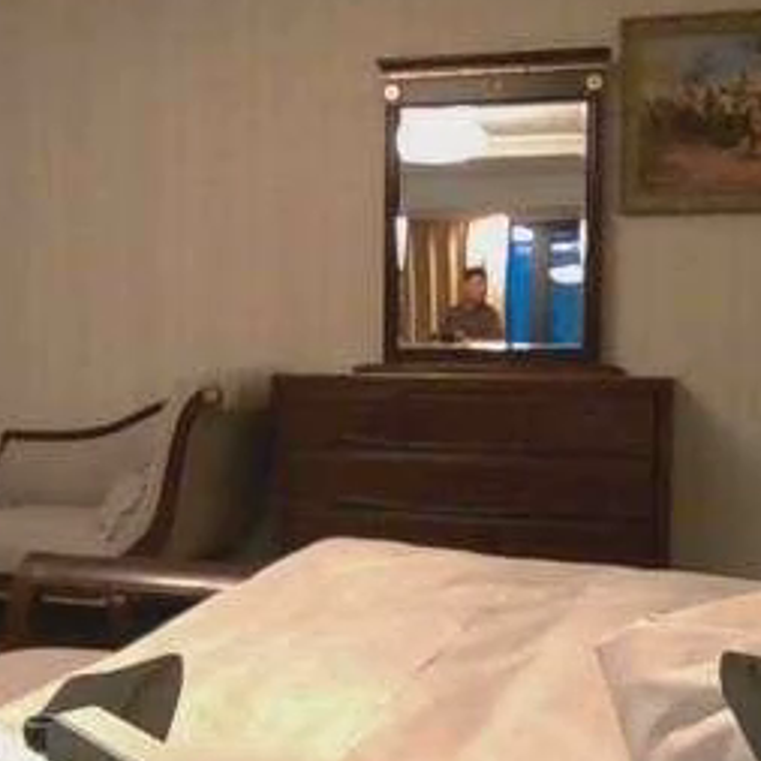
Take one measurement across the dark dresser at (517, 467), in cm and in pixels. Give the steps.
Real size ≈ 110.7 cm
Opposite edges: (275, 467), (669, 467)
Size in the image = 669 - 275 = 394 px
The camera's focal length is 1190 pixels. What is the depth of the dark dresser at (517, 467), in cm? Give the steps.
Distance = focal length * real size / size in the image = 1190 * 110.7 / 394 = 334.3 cm
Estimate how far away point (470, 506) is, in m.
3.299
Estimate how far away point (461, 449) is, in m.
3.296
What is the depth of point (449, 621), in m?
1.404
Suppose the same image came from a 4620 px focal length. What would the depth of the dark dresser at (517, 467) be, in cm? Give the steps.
Distance = focal length * real size / size in the image = 4620 * 110.7 / 394 = 1298.1 cm
